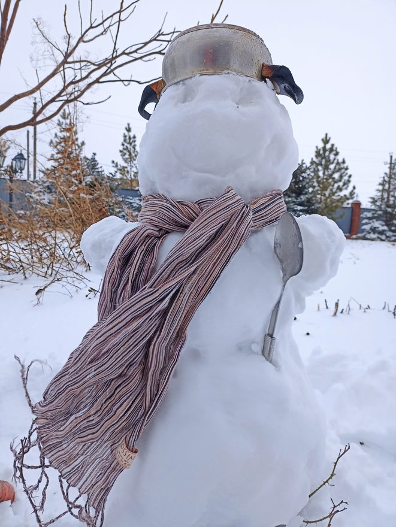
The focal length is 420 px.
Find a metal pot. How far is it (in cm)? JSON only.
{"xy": [218, 60], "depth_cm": 78.0}
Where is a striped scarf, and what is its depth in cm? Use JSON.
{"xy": [139, 338], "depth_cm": 66.9}
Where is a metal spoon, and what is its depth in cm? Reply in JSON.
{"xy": [289, 268], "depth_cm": 73.9}
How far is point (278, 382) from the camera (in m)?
0.714
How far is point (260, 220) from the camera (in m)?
0.746
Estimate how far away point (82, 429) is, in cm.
68.6
